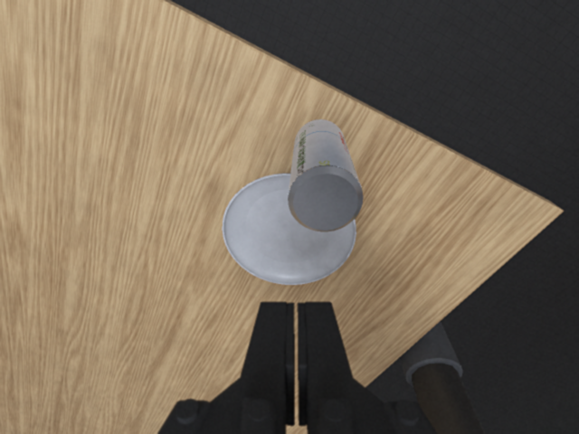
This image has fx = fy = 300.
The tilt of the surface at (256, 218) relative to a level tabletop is 0 deg.
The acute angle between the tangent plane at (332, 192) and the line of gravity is 90 deg.
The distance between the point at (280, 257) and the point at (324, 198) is 21 centimetres.
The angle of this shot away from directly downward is 31 deg.
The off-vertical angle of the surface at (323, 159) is 0 deg.
